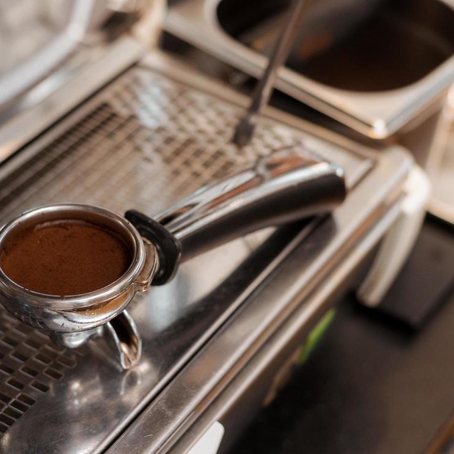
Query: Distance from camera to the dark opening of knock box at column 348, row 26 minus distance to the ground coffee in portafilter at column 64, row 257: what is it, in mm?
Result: 283
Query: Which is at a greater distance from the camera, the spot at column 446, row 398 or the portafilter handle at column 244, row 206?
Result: spot at column 446, row 398
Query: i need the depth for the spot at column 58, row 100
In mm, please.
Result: 649
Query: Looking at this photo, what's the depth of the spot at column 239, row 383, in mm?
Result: 567
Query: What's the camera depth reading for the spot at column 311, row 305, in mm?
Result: 606
